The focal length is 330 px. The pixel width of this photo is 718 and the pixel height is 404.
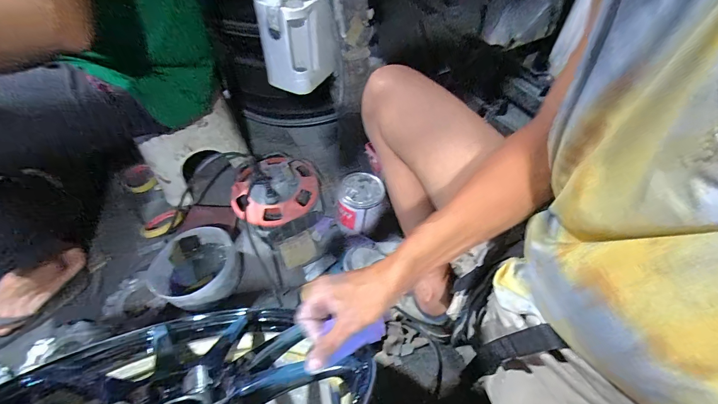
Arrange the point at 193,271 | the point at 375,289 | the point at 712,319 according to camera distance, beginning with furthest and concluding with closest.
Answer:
the point at 193,271
the point at 375,289
the point at 712,319

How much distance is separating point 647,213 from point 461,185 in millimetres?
281

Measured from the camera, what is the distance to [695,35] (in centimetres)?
17.3

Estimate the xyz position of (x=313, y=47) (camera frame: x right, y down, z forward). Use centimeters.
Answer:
(-8.4, -28.3, 60.7)

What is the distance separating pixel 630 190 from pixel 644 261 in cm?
5.1

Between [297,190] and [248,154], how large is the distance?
0.677 feet

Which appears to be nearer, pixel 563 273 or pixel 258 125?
pixel 563 273

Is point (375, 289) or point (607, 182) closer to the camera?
point (607, 182)

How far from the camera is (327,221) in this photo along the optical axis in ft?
2.631

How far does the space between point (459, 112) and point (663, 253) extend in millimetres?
338

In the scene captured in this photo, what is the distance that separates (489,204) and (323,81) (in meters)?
0.444

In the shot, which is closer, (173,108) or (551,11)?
(173,108)

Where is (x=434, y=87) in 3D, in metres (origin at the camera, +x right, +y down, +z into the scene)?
(0.112, -0.170, 0.492)

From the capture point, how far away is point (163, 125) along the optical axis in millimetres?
646

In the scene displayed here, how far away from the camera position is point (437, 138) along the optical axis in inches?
19.51

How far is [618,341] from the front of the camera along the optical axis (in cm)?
21.8

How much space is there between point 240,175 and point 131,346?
0.410 meters

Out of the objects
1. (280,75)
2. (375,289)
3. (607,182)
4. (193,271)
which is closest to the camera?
(607,182)

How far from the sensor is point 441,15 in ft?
3.394

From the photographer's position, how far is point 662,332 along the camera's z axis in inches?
7.35

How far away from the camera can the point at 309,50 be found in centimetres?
60.7

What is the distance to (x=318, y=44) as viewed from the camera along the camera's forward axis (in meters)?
0.610

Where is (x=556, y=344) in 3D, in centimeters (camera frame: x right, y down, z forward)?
(18.6, 13.5, 31.3)
